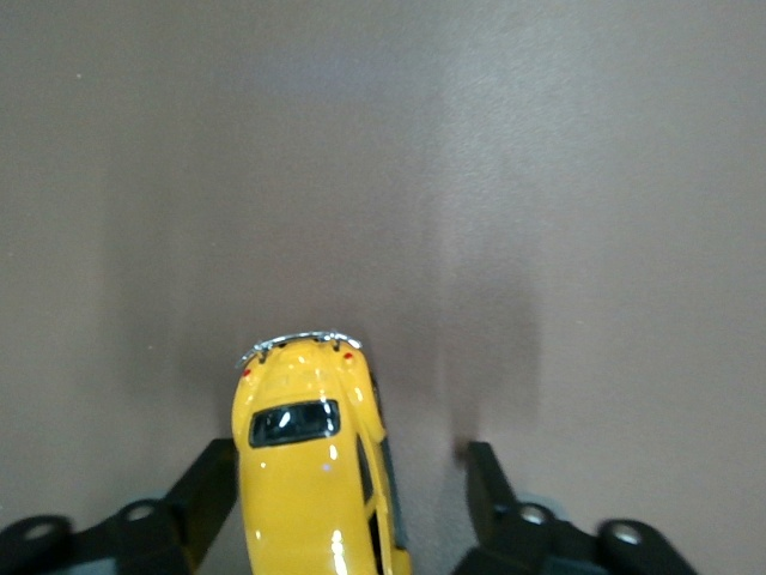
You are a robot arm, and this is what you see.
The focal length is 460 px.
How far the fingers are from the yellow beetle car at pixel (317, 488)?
4.3 cm
